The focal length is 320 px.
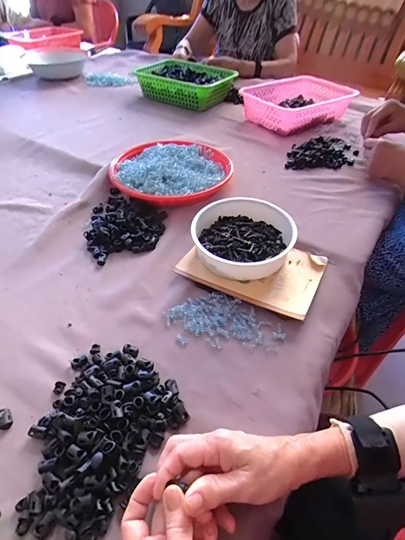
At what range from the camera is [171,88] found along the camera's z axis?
38.53 inches

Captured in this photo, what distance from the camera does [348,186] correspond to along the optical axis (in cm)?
72.4

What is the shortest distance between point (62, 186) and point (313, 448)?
67.6 centimetres

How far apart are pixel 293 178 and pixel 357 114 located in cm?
57.3

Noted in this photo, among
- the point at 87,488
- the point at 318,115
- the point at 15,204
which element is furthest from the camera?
the point at 318,115

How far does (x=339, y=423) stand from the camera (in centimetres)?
31.2

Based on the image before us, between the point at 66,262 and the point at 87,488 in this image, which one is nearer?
the point at 87,488

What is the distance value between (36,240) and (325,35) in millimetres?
1937

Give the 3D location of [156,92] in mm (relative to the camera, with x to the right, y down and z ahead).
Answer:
(-143, -557, 1017)

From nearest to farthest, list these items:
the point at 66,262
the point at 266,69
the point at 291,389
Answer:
1. the point at 291,389
2. the point at 66,262
3. the point at 266,69

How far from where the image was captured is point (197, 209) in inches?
24.58

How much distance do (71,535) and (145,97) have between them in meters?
1.112

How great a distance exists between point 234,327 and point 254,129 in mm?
673

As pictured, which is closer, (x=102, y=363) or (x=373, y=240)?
(x=102, y=363)

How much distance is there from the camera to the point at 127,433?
1.099ft

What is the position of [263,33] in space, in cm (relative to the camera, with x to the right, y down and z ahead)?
(23.4, -90.4, 124.1)

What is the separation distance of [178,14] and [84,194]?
231.8cm

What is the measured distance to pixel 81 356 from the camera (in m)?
0.405

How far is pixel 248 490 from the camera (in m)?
0.262

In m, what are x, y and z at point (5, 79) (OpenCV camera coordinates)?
(-0.720, -0.697, 1.188)

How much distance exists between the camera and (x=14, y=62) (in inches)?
47.38

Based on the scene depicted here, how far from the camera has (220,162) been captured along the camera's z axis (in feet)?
2.340

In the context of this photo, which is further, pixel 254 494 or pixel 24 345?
pixel 24 345
